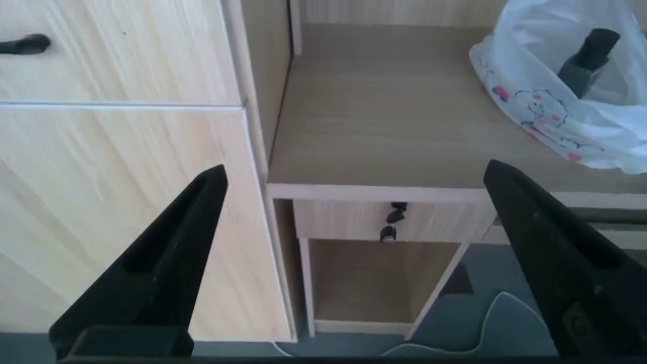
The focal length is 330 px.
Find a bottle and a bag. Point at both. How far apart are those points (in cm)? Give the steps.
Bottle: pixel (580, 71), depth: about 42.8 cm
Bag: pixel (591, 127), depth: about 40.5 cm
Difference in the image plane: about 7.8 cm
Depth difference = 42.8 - 40.5 = 2.3 cm
Total distance = sqrt(difference in the image plane^2 + depth difference^2) = sqrt(7.8^2 + 2.3^2) = 8.1 cm
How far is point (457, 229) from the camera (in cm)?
51.4
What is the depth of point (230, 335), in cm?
92.8
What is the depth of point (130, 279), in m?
0.078
